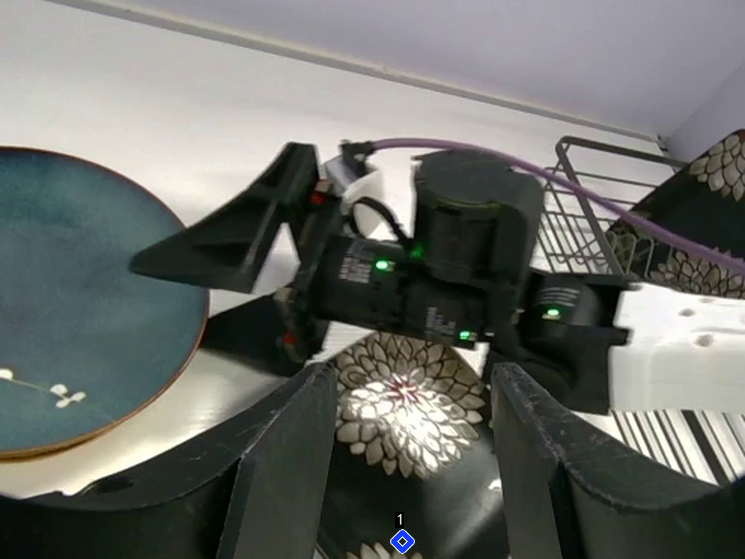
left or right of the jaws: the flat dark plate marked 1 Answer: Left
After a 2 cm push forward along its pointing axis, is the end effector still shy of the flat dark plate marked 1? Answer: Yes
